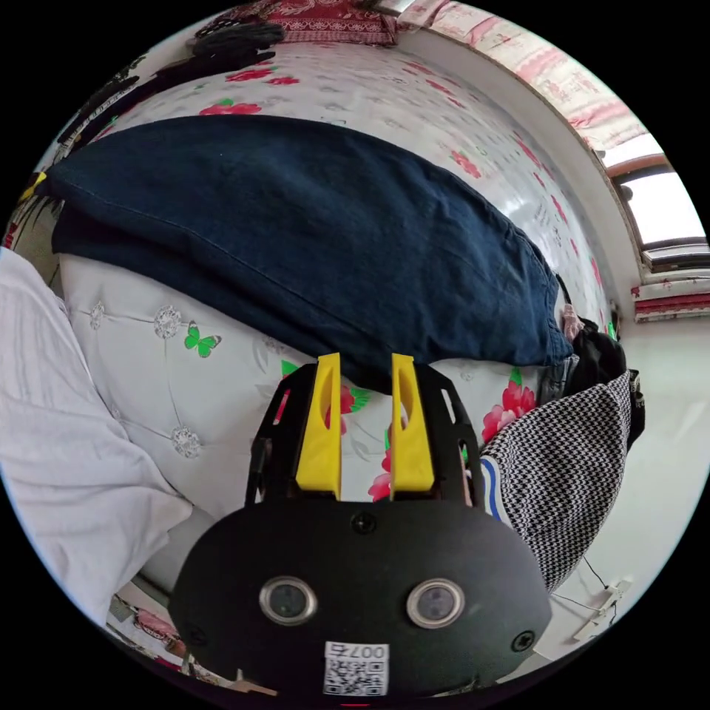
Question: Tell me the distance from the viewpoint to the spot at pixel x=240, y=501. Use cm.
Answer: 21.1 centimeters

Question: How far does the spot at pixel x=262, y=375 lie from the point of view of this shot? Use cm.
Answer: 23.0 centimeters

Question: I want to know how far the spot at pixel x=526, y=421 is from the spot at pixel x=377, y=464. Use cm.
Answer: 33.6 centimeters

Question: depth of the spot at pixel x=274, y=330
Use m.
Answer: 0.224 meters

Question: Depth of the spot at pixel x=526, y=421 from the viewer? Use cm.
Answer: 33.8 centimeters

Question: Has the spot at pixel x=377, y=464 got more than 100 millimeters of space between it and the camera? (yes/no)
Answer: yes

